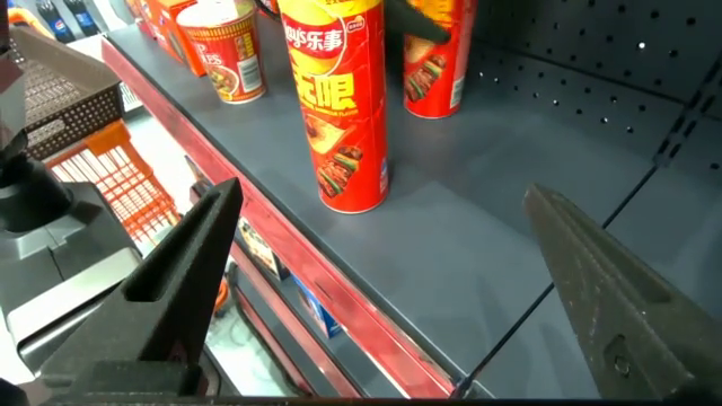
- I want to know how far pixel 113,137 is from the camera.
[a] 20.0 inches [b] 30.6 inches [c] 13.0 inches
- b
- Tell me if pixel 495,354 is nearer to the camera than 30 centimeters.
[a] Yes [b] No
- a
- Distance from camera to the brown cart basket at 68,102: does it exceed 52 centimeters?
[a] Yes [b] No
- a
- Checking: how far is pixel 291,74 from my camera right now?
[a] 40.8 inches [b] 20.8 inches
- b
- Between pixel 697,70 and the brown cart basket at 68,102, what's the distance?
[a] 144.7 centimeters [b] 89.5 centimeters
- b
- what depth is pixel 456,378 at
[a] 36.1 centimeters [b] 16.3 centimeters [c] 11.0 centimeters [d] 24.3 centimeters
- d
